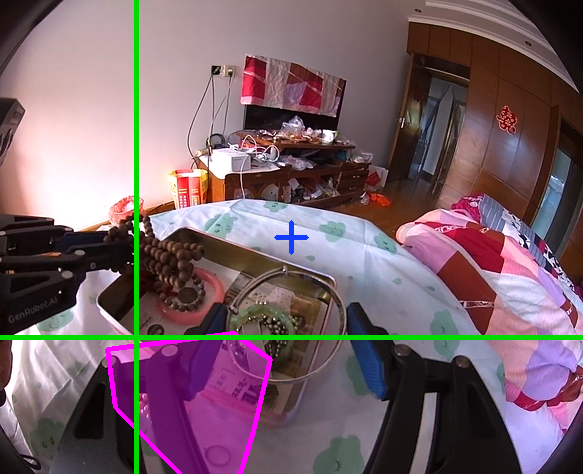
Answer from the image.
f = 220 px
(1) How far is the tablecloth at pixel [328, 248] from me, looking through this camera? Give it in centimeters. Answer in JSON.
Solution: {"result_cm": 32.6}
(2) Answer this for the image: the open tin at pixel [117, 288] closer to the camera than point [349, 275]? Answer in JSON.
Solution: {"result": true}
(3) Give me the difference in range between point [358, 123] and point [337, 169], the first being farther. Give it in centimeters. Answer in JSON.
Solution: {"result_cm": 36.4}
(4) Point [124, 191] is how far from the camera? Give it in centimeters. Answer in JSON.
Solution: {"result_cm": 116.8}
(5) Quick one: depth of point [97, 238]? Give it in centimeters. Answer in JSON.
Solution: {"result_cm": 12.1}
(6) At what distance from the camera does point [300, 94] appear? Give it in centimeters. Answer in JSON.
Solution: {"result_cm": 134.5}
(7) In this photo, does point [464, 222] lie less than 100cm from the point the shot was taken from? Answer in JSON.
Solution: {"result": true}
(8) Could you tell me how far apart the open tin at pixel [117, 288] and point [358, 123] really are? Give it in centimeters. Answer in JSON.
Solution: {"result_cm": 247.3}
